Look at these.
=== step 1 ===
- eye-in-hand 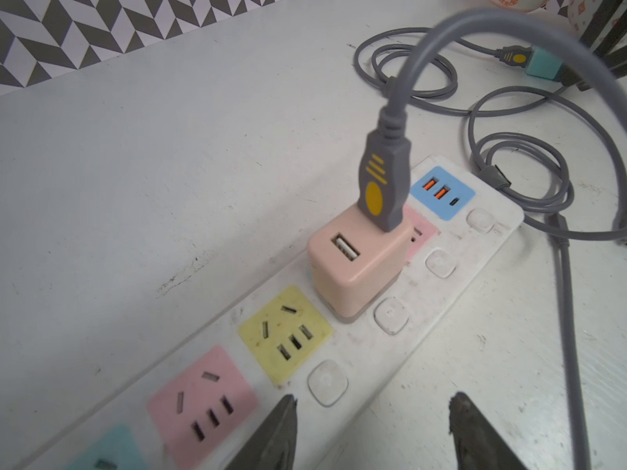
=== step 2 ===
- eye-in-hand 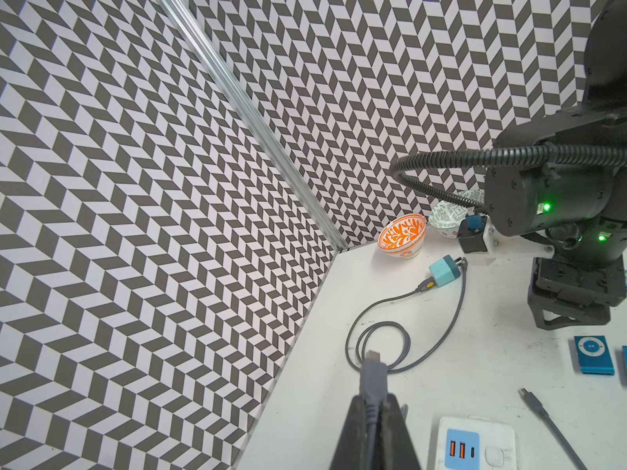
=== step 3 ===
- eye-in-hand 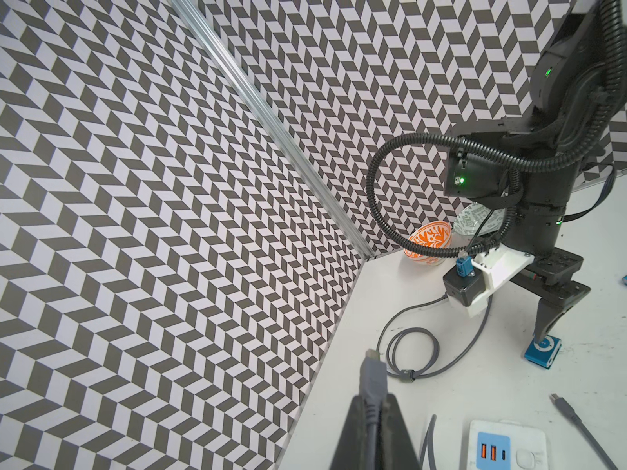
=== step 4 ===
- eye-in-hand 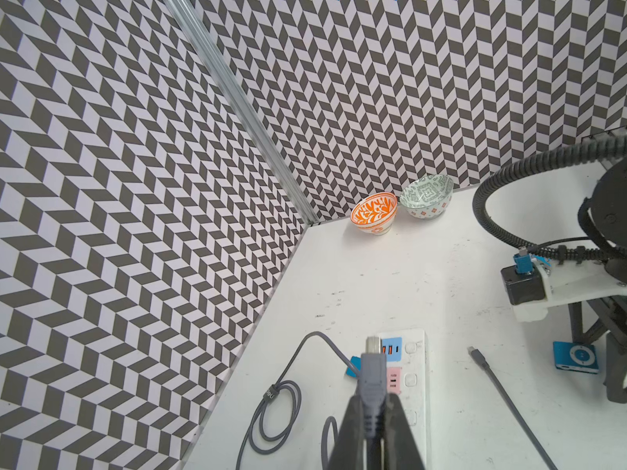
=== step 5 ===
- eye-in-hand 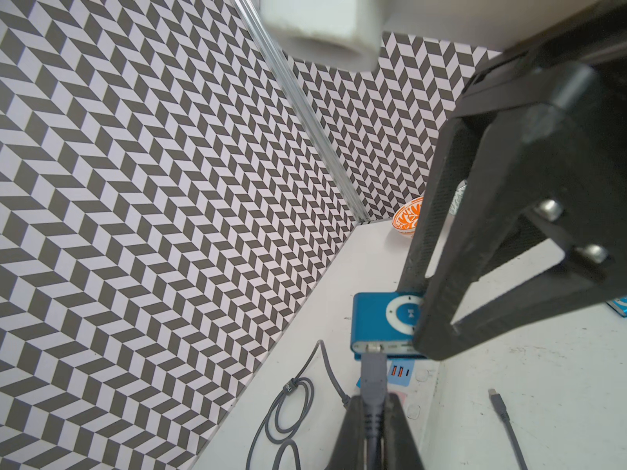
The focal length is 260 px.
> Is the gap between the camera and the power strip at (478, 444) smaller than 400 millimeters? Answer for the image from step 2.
Yes.
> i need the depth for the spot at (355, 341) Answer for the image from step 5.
111 millimeters.
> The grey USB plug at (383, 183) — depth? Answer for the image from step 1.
88 millimeters.
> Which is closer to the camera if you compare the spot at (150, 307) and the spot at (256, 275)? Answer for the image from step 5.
The spot at (150, 307).
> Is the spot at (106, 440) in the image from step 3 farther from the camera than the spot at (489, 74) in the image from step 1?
Yes.
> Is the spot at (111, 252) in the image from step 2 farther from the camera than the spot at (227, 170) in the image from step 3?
No.
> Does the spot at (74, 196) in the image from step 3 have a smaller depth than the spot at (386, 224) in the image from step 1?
No.
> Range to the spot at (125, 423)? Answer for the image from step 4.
407 millimeters.
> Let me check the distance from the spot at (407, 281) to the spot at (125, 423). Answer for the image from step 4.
466 millimeters.
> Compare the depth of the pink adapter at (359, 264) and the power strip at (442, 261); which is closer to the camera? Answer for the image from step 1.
The pink adapter.
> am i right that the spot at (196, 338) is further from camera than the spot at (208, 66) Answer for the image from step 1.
No.
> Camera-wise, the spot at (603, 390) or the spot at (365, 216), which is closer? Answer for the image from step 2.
The spot at (603, 390).
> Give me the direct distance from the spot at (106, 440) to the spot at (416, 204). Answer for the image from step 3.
695 millimeters.
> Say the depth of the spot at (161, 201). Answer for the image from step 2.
508 millimeters.
